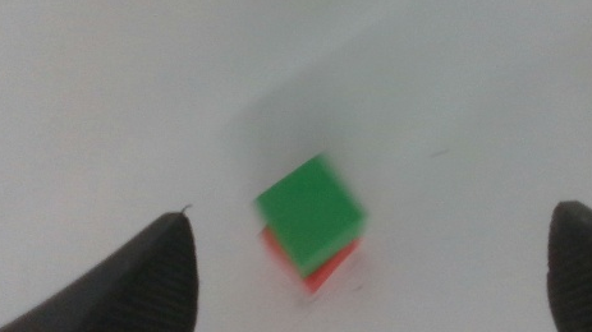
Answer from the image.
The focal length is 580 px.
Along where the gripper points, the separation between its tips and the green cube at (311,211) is 21.0 cm.
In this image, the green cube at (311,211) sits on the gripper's left.
